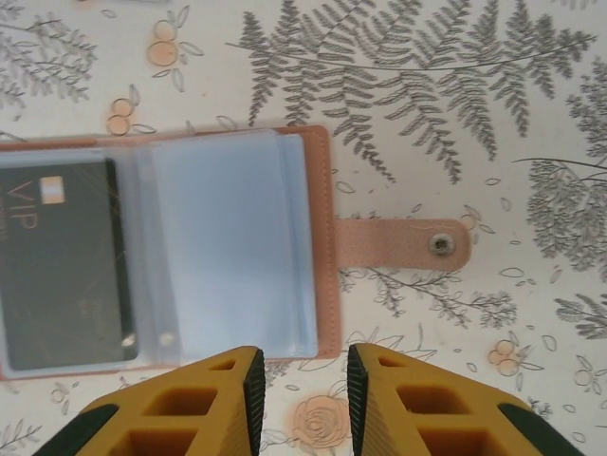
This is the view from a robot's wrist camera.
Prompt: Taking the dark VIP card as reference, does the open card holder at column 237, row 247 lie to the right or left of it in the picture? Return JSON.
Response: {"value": "right"}

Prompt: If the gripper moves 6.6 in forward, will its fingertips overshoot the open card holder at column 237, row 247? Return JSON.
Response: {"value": true}

